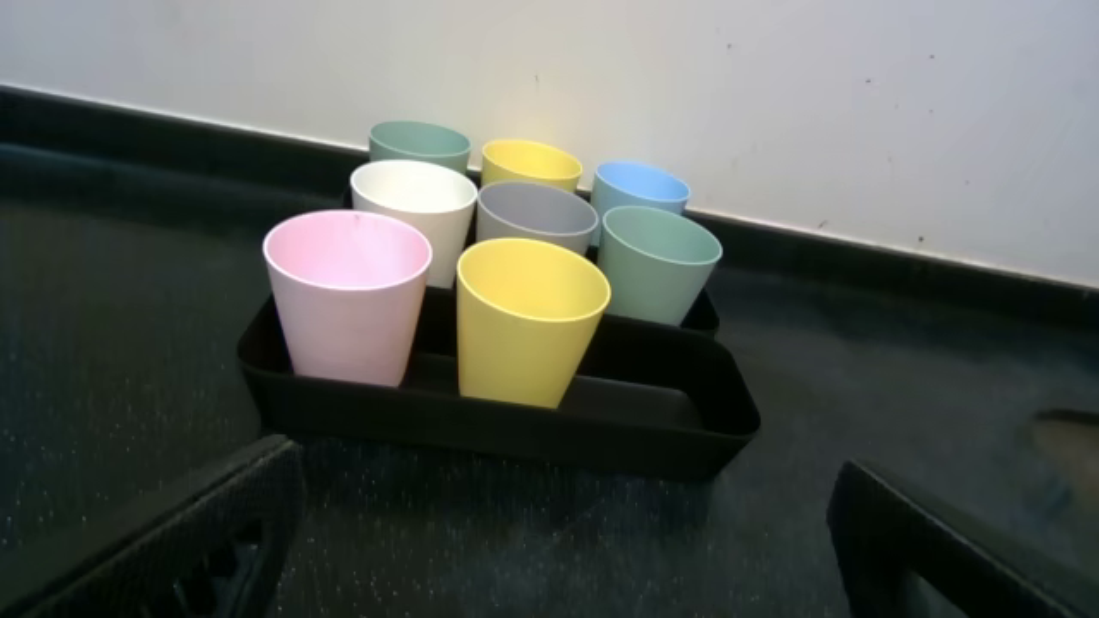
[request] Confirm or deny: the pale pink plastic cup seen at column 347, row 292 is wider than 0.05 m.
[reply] yes
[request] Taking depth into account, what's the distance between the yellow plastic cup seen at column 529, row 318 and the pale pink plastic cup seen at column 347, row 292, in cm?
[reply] Approximately 7.9 cm.
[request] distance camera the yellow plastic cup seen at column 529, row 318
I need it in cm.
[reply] It's about 24.7 cm away.
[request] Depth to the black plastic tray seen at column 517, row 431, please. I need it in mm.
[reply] 274 mm, roughly.
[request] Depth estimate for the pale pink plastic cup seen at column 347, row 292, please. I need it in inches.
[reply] Roughly 9.4 in.
